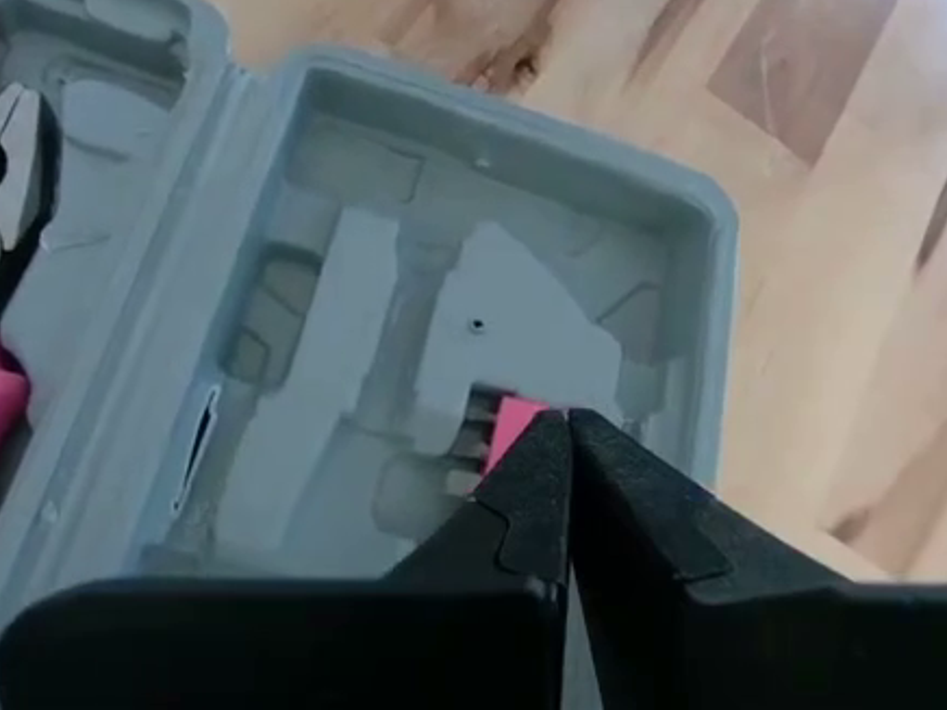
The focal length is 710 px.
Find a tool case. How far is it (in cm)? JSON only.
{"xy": [357, 252], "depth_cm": 16.0}
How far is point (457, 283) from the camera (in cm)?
16.3
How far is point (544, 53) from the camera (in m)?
0.212
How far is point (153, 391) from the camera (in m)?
0.133
